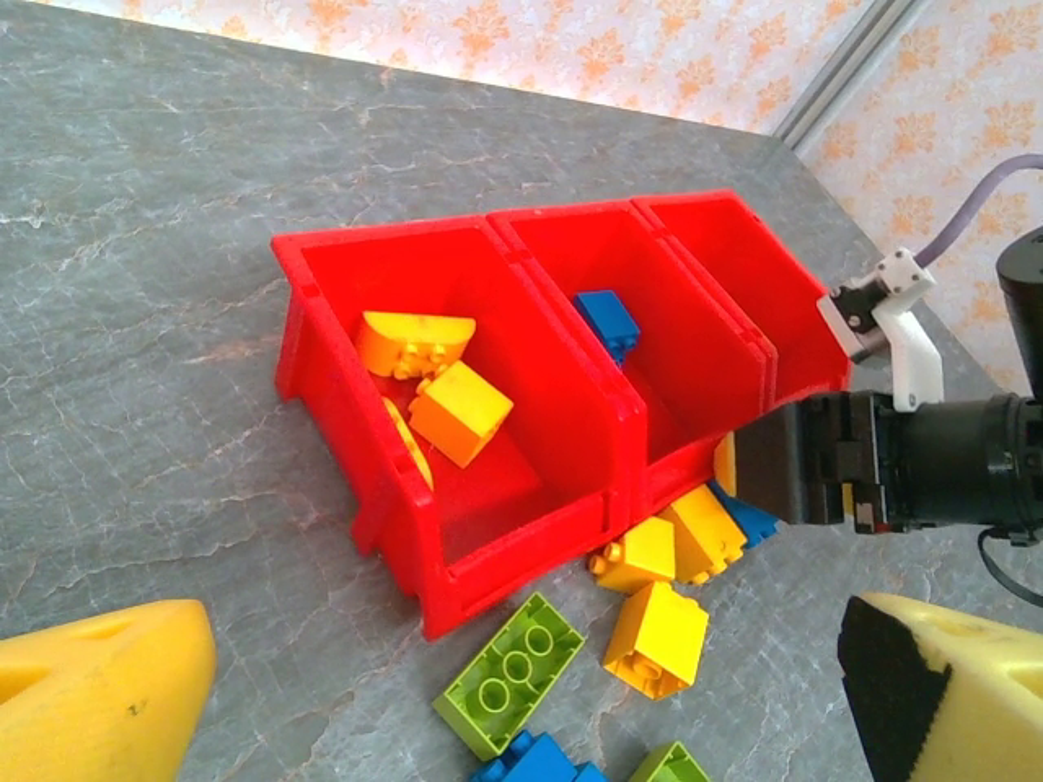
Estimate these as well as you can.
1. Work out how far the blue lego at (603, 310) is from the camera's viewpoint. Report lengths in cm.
I'd say 41.4 cm.
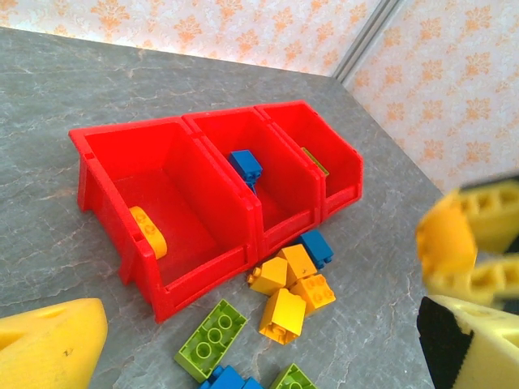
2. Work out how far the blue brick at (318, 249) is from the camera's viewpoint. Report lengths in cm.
I'd say 38.7 cm.
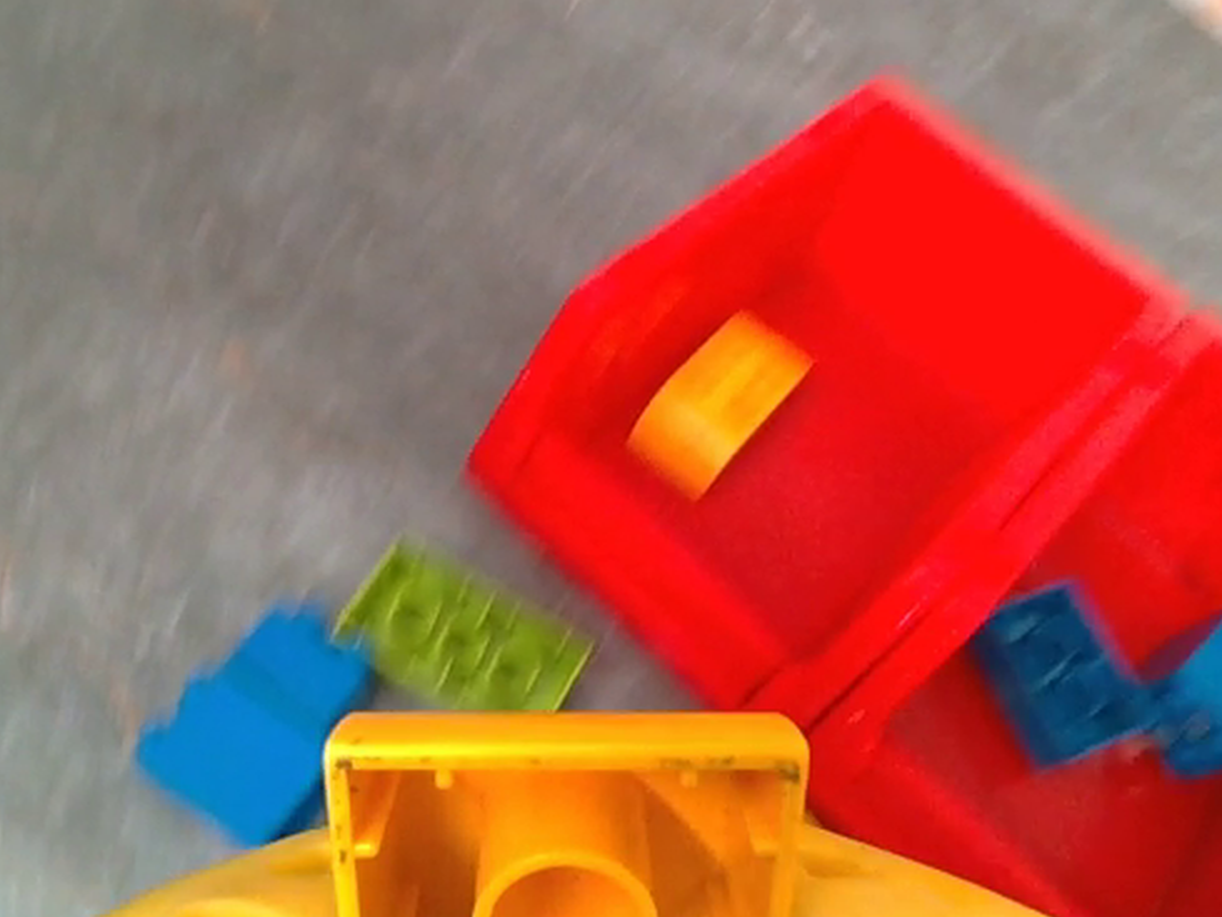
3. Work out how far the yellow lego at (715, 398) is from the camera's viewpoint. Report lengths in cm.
I'd say 31.6 cm.
